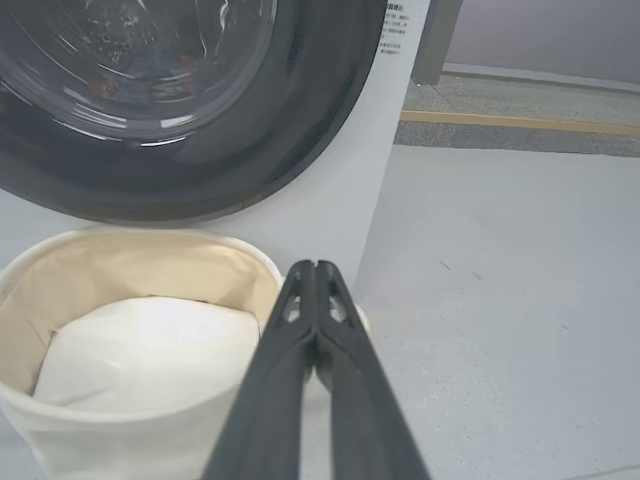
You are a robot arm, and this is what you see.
pixel x=111, y=473 z distance from camera: 41.1cm
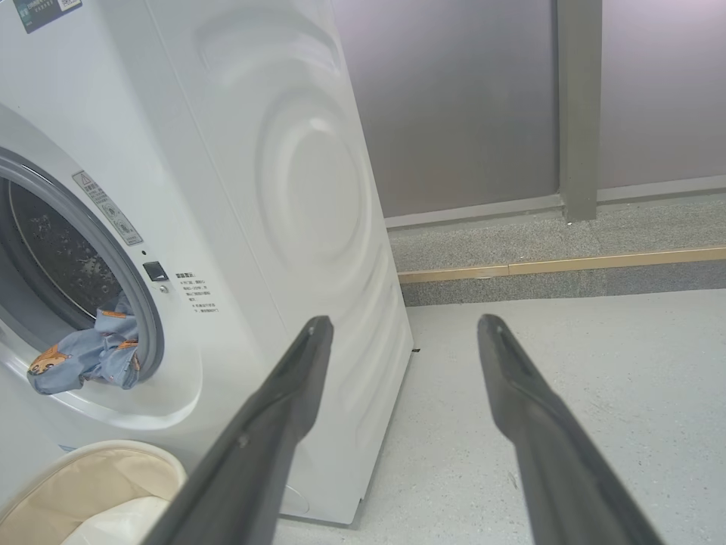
pixel x=233, y=362 z distance from camera: 43.4cm
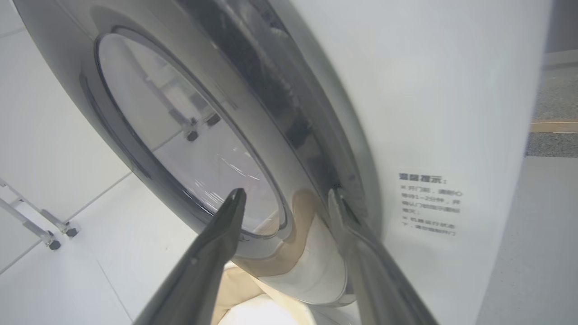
pixel x=504, y=123 z distance from camera: 8.0cm
